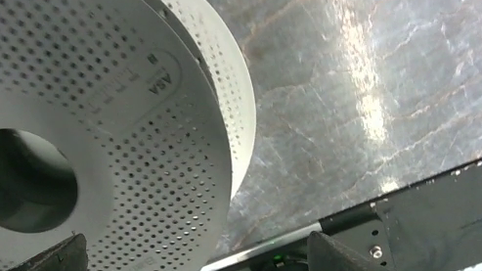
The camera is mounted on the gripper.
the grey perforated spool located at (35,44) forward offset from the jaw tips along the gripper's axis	5.7 centimeters
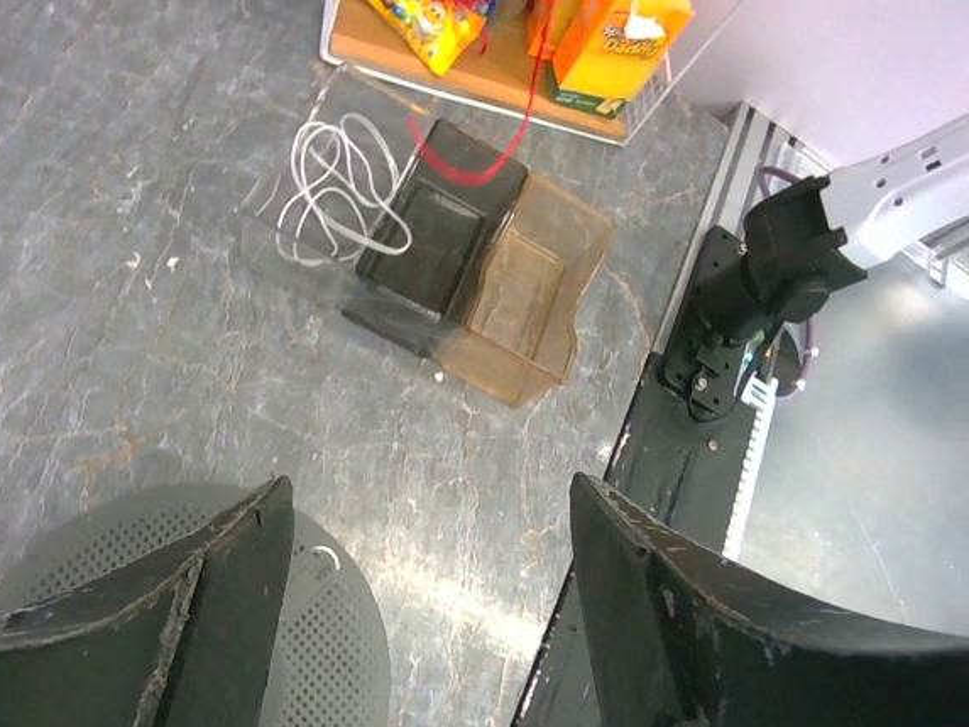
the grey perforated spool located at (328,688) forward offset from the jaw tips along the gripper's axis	2.7 centimeters
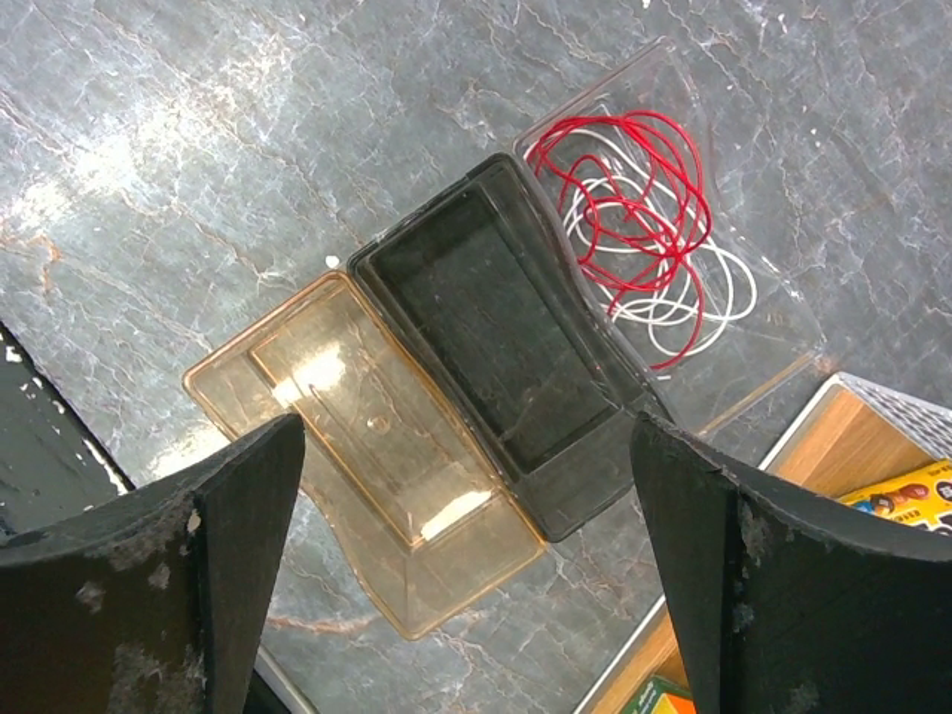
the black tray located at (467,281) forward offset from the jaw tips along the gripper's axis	14.3 centimeters
